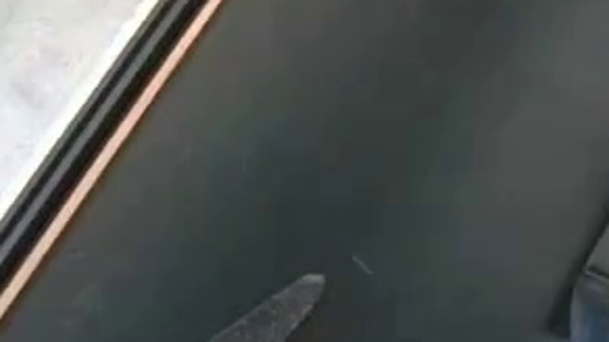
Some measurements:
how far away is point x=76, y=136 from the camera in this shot 18.4 inches.
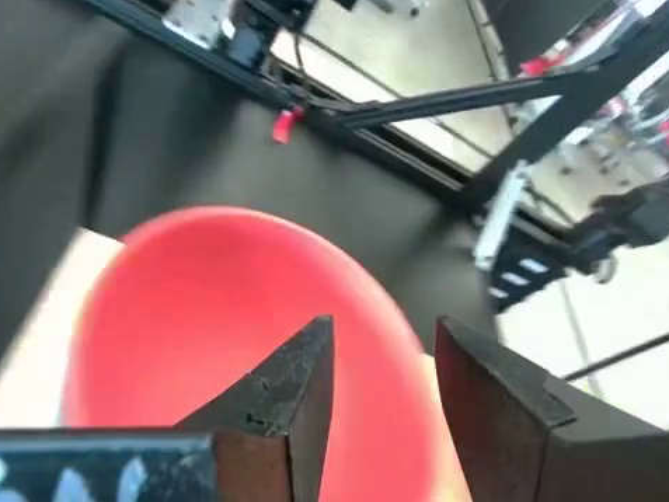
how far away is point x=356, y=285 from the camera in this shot 9.3 inches.
